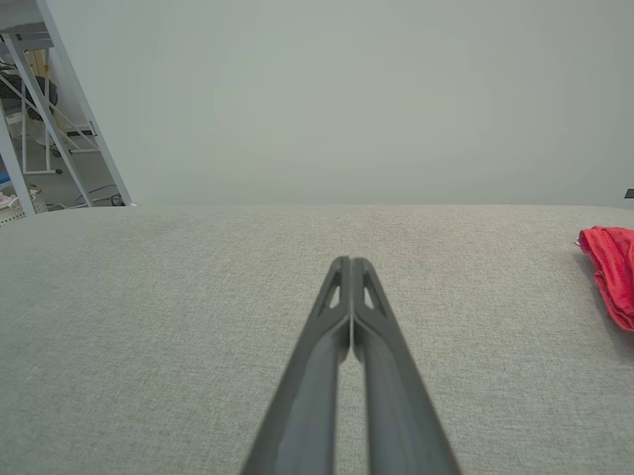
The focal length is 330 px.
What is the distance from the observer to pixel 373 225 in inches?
16.14

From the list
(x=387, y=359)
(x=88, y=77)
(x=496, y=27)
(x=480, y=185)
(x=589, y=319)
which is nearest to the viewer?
(x=387, y=359)

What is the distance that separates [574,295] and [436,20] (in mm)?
475

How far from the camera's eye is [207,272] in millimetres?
352

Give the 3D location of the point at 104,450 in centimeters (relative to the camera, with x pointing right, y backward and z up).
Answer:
(-13.9, -21.4, -13.9)

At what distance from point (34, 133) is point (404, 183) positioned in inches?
115.75

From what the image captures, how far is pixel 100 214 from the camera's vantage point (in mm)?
551

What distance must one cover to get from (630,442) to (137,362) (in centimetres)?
34.2

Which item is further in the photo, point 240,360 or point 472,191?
point 472,191

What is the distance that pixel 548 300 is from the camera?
10.49 inches

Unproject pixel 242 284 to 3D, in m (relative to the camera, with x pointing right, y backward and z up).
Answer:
(-0.074, -0.330, -0.047)

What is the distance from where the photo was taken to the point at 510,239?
0.35 m

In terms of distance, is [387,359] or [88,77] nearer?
[387,359]

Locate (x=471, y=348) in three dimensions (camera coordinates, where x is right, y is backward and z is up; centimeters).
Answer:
(11.6, -23.6, -8.4)

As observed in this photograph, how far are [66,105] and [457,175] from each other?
3.08 meters

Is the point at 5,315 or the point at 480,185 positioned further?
the point at 480,185

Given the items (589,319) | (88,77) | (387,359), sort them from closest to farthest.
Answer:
(387,359), (589,319), (88,77)

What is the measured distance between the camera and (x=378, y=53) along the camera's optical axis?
557 mm

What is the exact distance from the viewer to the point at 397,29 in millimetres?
531

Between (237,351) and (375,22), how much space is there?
0.55m

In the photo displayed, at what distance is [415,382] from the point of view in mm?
63

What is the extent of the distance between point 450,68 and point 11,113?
10.101 feet

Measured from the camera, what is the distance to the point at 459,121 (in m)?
0.58
